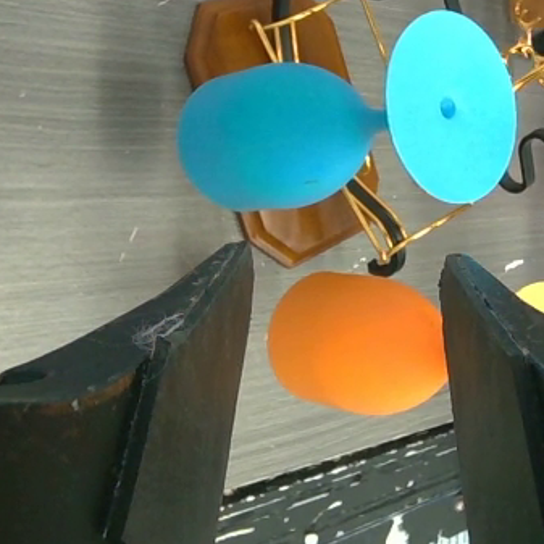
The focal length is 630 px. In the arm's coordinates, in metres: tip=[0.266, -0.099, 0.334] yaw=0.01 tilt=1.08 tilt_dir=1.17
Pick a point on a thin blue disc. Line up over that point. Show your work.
Thin blue disc: pixel (447, 81)
Spot straight below the gripper: (49, 230)
Gap right in the picture ≈ 0.089 m
Gap up in the picture ≈ 0.063 m
Picture right, in the arm's axes = (cos(yaw), sin(yaw)) = (cos(0.01), sin(0.01)) = (1.000, 0.010)
Picture up, in the arm's axes = (-sin(yaw), cos(yaw)) = (-0.010, 1.000)
Move = gap right · picture right + gap up · picture up = 0.089 · (1.000, 0.010) + 0.063 · (-0.010, 1.000) = (0.088, 0.064) m
New position = tip + move = (0.266, -0.099) + (0.088, 0.064) = (0.354, -0.035) m
Distance to move = √(0.088² + 0.064²) = 0.109 m
Lined up already (within 0.02 m)? 0.109 ≥ 0.02, so no
